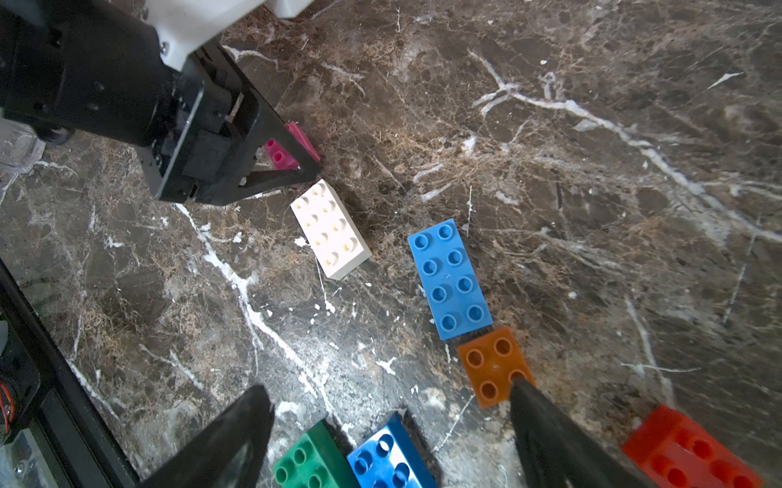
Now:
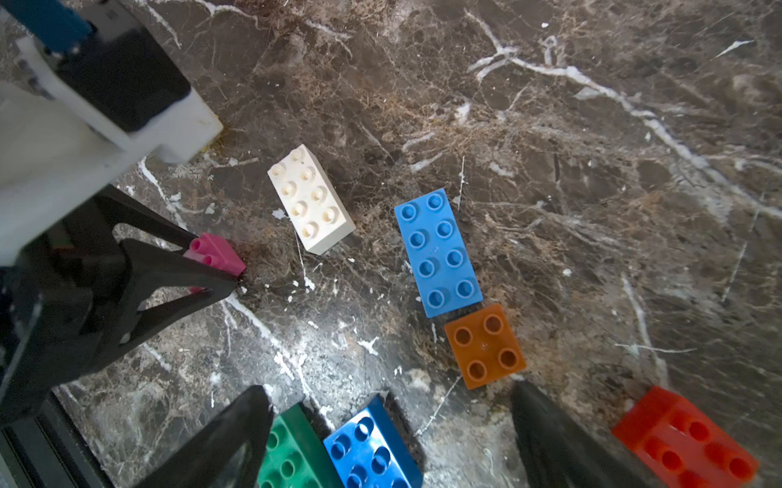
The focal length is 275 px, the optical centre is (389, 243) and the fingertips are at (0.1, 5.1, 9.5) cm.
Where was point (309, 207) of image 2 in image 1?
[330, 238]
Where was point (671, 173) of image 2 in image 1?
[669, 199]
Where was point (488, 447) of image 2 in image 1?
[502, 464]
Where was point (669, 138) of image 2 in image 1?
[666, 166]
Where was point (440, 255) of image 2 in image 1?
[452, 281]
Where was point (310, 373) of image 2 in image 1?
[332, 392]
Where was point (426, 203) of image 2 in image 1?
[437, 233]
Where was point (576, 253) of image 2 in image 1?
[580, 276]
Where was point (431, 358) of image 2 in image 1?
[446, 378]
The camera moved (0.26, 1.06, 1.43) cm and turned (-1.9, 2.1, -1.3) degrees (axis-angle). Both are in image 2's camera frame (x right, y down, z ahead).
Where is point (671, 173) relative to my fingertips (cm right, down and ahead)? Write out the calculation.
Match in image 1: (669, 199)
Lens distortion: small
Corrected for the turn = (669, 199) rotated by (1.9, -2.1, 1.3) degrees = (652, 197)
Disparity in y = 197 − 173 = 24 px
Pixels from centre = 197 − 243 = -46 px
Depth = (focal length × move down − pixels from centre × move ahead) ÷ disparity = (275 × 1.06 − (-46) × 1.43) ÷ 24 = (291.5 − (-65.78)) ÷ 24 = 357.28 ÷ 24 = 14.9 cm
Right of the camera ≈ 15.4 cm
Down from the camera ≈ -3.6 cm
Offset = (right, down, depth) − fingertips = (15.4, -3.6, 14.9) − (0.1, 5.1, 9.5) = (15.3, -8.7, 5.4) cm
Is that point where the fingertips would close? no
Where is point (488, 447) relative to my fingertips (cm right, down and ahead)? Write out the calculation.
Match in image 1: (502, 464)
Lens distortion: small
Corrected for the turn = (502, 464) rotated by (1.9, -2.1, 1.3) degrees = (483, 449)
Disparity in x = 483 − 488 = -5 px, too small to triangulate
Depth by eye ≈ 15.0 cm
Right of the camera ≈ 5.4 cm
Down from the camera ≈ 10.4 cm
Offset = (right, down, depth) − fingertips = (5.4, 10.4, 15.0) − (0.1, 5.1, 9.5) = (5.3, 5.3, 5.5) cm
Is that point where the fingertips would close? no
